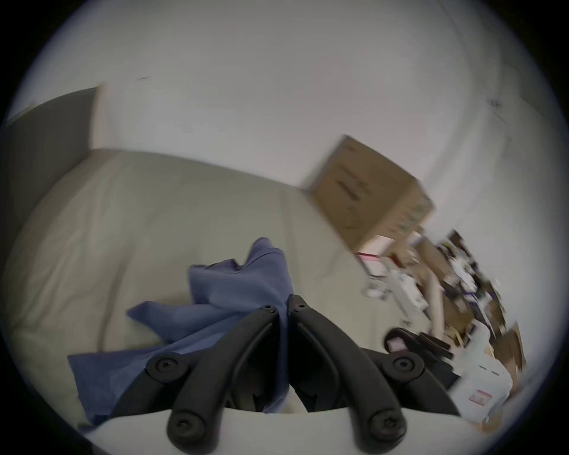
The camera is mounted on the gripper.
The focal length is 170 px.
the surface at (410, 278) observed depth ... 30.2 in
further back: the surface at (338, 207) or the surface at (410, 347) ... The surface at (338, 207)
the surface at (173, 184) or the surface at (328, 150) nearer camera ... The surface at (173, 184)
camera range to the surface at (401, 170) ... 25.0 in
